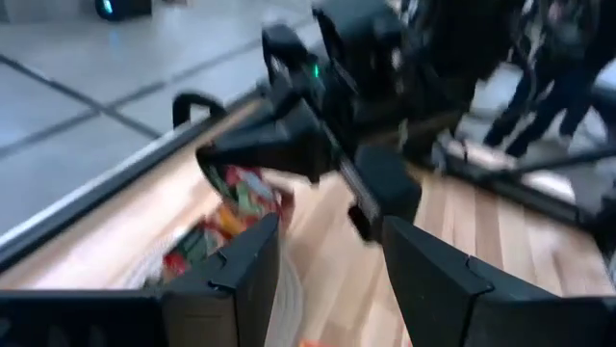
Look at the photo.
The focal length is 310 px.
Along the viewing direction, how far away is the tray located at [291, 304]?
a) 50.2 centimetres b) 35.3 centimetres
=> b
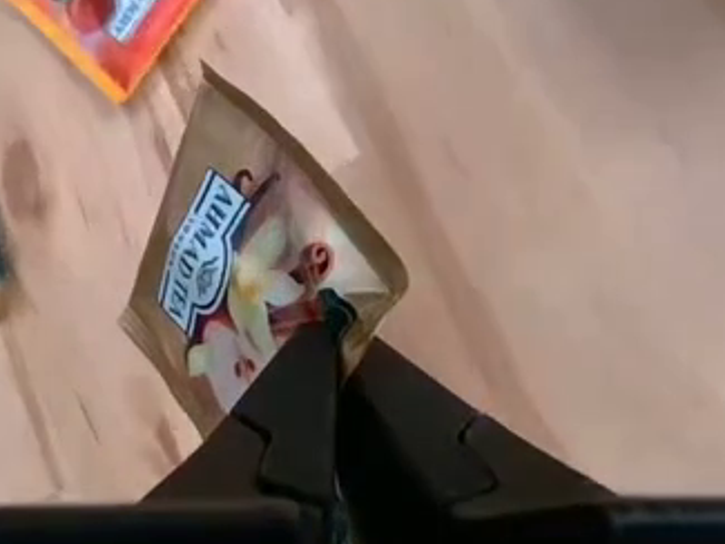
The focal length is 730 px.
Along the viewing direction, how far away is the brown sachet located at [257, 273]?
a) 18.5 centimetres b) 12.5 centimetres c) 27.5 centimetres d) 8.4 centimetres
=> b
